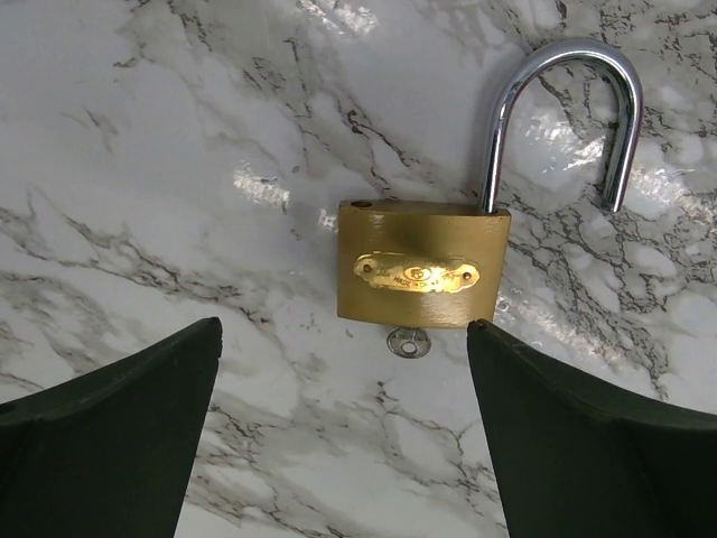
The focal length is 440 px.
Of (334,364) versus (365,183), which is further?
(334,364)

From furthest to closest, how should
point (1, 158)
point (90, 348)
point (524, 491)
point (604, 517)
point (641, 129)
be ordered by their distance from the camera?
point (90, 348) > point (1, 158) > point (641, 129) > point (524, 491) > point (604, 517)

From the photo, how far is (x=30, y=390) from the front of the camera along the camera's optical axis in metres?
0.243

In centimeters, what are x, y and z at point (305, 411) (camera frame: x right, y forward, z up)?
(-3.0, 23.3, -7.3)

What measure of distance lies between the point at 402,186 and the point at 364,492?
182 millimetres

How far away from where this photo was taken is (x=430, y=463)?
24.1cm

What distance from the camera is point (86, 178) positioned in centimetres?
18.7

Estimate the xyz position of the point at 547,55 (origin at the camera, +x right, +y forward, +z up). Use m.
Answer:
(0.065, 0.152, 0.076)

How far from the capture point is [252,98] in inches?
6.61

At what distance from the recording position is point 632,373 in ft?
0.677

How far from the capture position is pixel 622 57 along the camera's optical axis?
0.149 m

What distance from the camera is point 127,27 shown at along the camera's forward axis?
6.33 inches

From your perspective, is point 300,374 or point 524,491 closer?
point 524,491

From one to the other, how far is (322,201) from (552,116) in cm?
9.4

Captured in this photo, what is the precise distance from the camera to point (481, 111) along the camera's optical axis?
163 mm

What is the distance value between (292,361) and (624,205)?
16.3cm

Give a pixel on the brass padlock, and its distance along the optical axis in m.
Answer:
(424, 265), 0.170 m

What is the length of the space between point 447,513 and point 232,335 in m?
0.165
